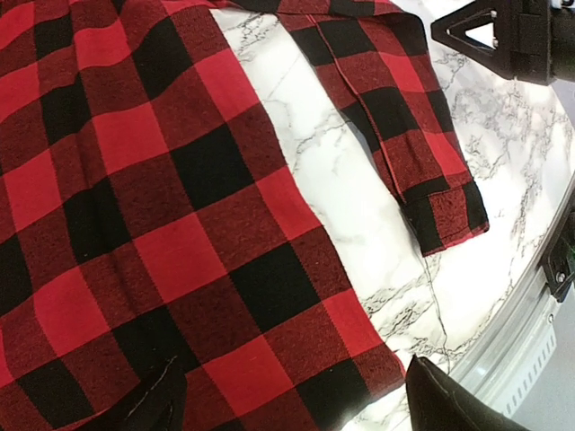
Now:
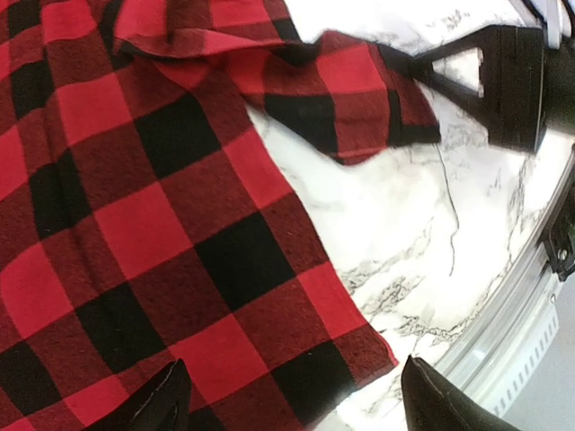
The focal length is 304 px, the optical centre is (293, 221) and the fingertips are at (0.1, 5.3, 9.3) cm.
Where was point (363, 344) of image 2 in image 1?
[379, 361]
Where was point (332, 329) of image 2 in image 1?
[352, 349]
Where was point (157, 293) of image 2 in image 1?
[193, 315]
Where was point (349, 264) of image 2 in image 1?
[367, 292]
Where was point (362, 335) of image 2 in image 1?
[378, 353]
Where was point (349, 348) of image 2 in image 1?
[367, 365]
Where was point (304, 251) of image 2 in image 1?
[329, 279]
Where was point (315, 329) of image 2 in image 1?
[337, 348]
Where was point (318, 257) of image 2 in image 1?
[342, 284]
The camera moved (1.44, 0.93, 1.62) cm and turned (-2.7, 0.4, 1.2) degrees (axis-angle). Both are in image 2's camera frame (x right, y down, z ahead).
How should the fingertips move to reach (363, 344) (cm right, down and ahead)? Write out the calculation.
Match in image 1: (379, 361)
Lens distortion: too large to triangulate
Depth ≈ 15.2 cm
Right of the camera ≈ 3.8 cm
Down from the camera ≈ 6.6 cm
From the fingertips = (right, down, depth) - fingertips = (3.8, 6.6, 15.2) - (0.1, 5.3, 9.3) = (3.7, 1.3, 5.9) cm
If I closed now, would that point be between the fingertips? no
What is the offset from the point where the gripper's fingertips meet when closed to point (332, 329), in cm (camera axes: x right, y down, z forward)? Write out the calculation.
Match in image 1: (352, 349)
Lens distortion: too large to triangulate
Depth ≈ 15.3 cm
Right of the camera ≈ 2.1 cm
Down from the camera ≈ 5.7 cm
From the fingertips = (right, down, depth) - fingertips = (2.1, 5.7, 15.3) - (0.1, 5.3, 9.3) = (2.0, 0.4, 6.0) cm
If I closed now, would that point be between the fingertips? no
